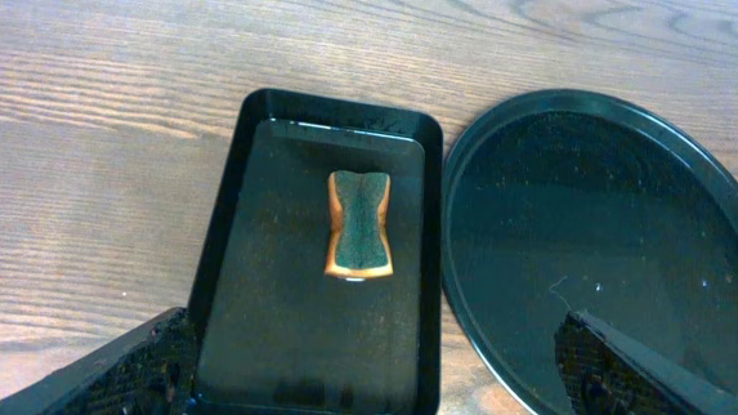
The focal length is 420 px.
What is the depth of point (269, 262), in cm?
35.5
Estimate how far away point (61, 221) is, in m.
0.345
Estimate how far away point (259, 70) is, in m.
0.440
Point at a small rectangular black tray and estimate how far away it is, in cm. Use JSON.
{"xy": [320, 343], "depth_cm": 33.4}
